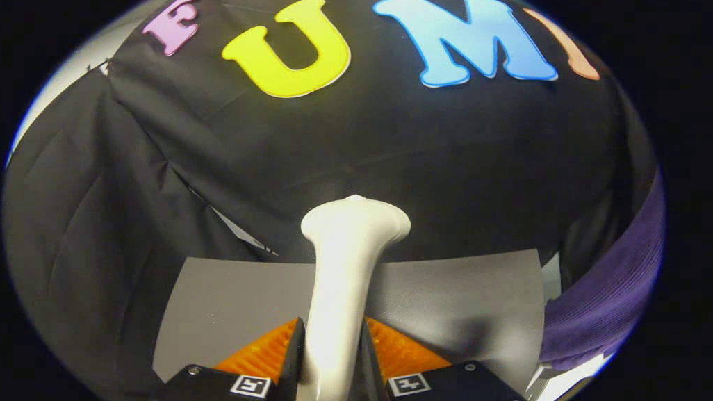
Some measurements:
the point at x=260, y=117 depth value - 52.9 centimetres
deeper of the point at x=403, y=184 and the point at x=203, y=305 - the point at x=403, y=184
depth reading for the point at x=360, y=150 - 56.4 centimetres
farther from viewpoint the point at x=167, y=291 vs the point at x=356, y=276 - the point at x=167, y=291
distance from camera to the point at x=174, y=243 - 60.7 centimetres
